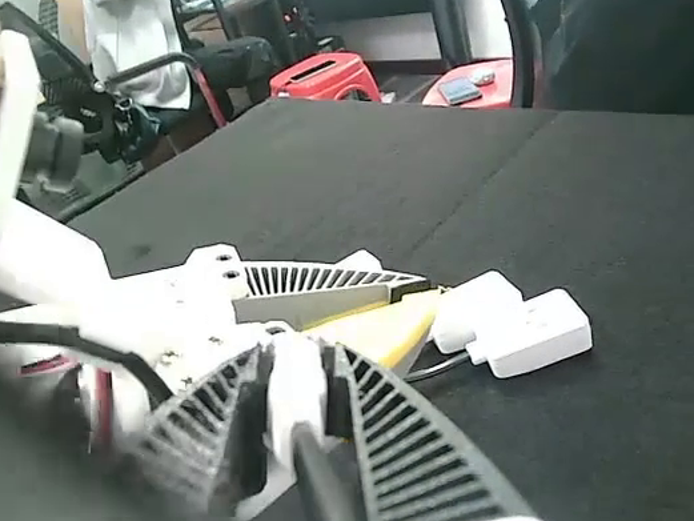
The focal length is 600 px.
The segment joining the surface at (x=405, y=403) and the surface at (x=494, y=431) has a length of 16.9 centimeters.
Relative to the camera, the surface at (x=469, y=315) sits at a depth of 29.7 centimeters.
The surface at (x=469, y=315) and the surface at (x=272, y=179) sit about 26.2 centimeters from each other.
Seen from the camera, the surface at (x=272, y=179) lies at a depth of 50.8 centimeters.
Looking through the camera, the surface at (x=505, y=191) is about 39.0 centimeters away.
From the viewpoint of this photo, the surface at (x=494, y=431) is 25.6 centimeters away.
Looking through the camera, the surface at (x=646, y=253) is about 31.0 centimeters away.
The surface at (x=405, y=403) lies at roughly 10.3 centimeters from the camera.
